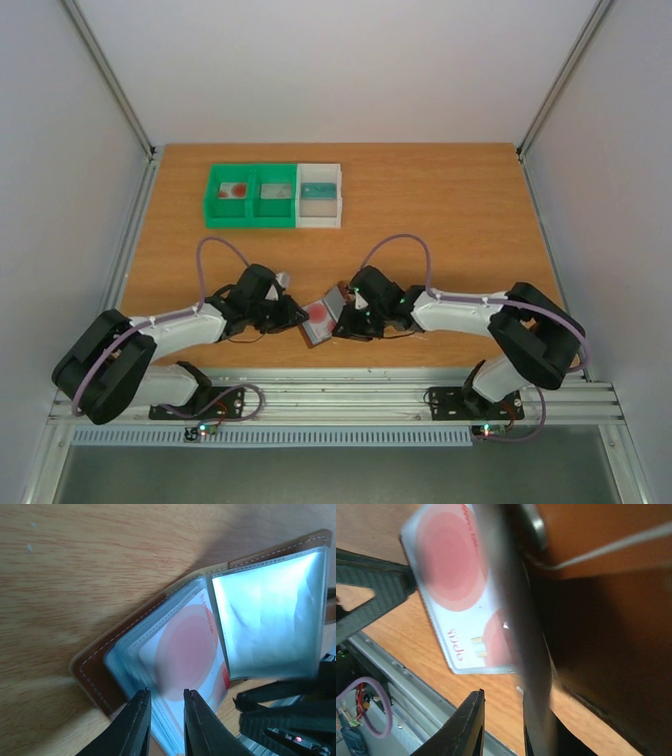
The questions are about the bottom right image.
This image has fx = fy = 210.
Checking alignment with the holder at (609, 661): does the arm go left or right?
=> Right
